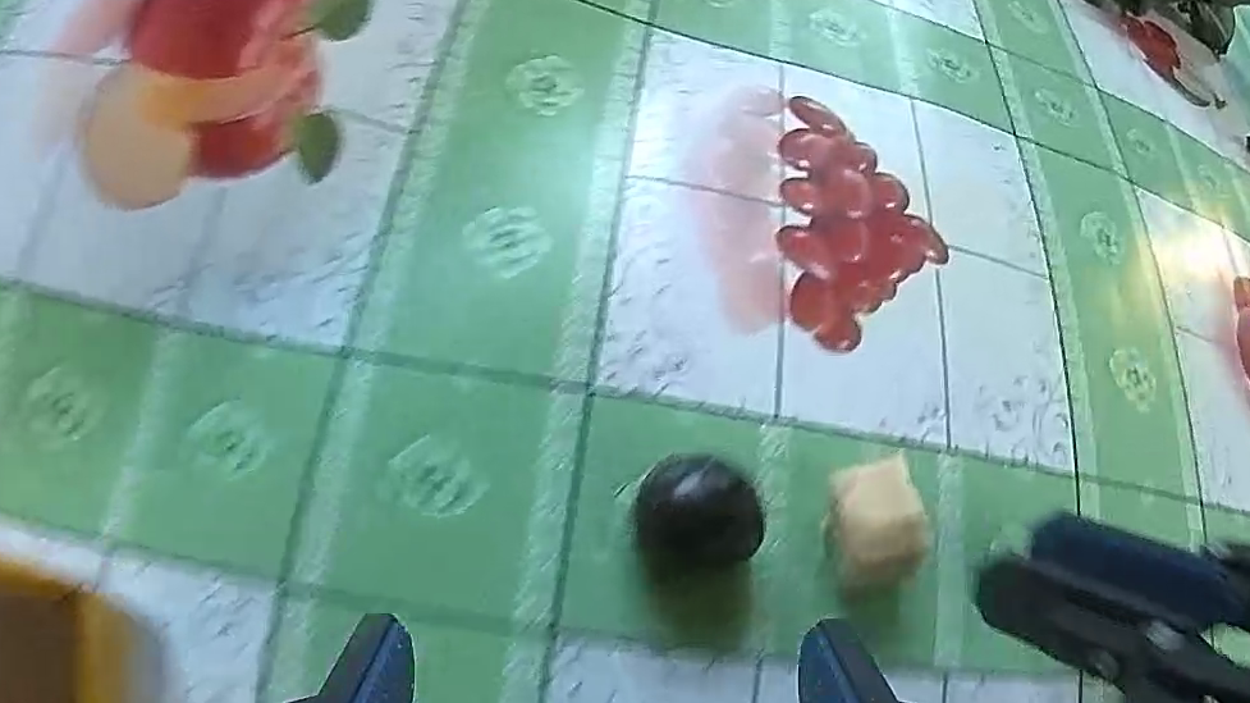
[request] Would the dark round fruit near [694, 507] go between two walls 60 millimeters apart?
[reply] yes
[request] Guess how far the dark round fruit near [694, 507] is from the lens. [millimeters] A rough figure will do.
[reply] around 162 millimeters
